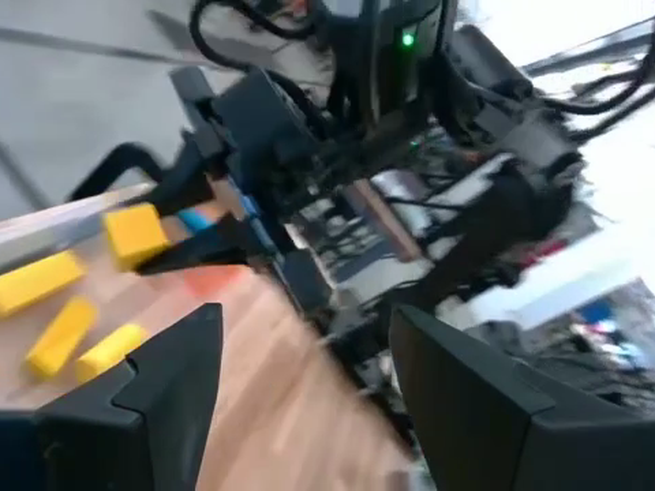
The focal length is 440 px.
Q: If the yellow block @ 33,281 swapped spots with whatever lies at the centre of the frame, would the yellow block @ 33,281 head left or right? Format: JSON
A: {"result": "right"}
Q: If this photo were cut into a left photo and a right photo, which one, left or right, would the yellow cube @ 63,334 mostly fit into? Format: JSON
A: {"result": "left"}
